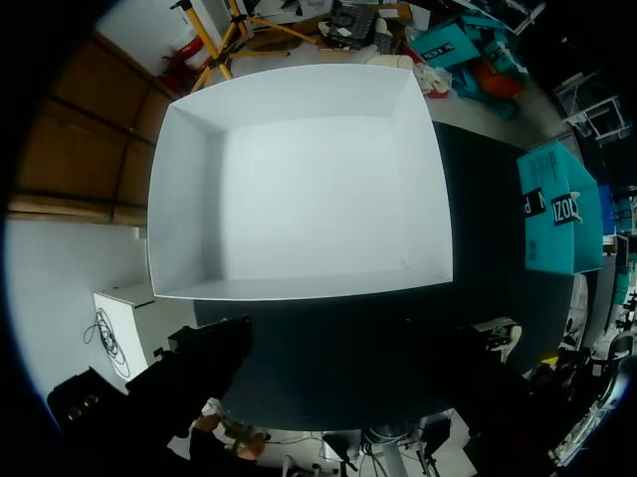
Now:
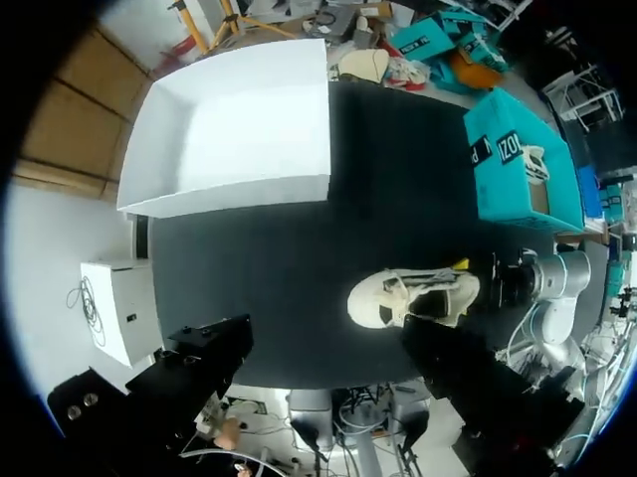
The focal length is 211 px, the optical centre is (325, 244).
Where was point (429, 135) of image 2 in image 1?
[493, 187]
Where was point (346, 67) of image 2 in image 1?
hidden
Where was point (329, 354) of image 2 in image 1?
[394, 401]
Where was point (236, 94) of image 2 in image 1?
[283, 122]
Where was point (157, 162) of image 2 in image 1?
[187, 214]
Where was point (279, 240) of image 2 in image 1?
[357, 313]
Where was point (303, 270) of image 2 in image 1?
[380, 339]
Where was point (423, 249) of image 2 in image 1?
[481, 305]
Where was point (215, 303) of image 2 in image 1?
[282, 372]
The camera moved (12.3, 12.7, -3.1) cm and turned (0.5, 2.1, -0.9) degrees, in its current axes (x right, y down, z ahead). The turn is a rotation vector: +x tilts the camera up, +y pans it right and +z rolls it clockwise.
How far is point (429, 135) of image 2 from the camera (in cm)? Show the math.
In image 1: (493, 187)
Lens distortion: too large to triangulate
Estimated depth ≈ 38.2 cm
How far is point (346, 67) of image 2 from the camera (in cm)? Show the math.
In image 1: hidden, so can't triangulate
Estimated depth ≈ 101.3 cm
